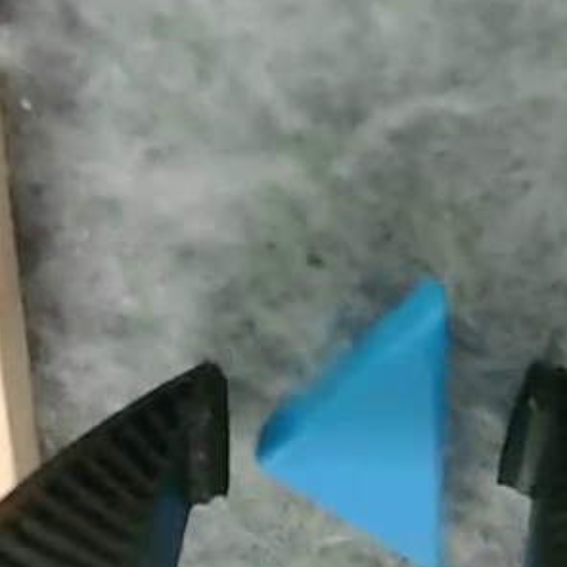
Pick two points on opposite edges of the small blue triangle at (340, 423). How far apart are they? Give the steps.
Real size ~ 2.5 cm
Endpoints: (265, 421), (443, 426)
Size in the image = sqrt((443 - 265)**2 + (426 - 421)**2) = 178 px
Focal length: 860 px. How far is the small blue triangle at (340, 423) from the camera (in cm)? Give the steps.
Depth = focal length * real size / size in the image = 860 * 2.5 / 178 = 12.1 cm
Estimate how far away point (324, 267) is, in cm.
11.1
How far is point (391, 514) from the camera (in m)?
0.124
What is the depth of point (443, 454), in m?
0.126
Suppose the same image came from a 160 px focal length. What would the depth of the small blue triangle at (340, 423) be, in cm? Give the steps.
Depth = focal length * real size / size in the image = 160 * 2.5 / 178 = 2.2 cm
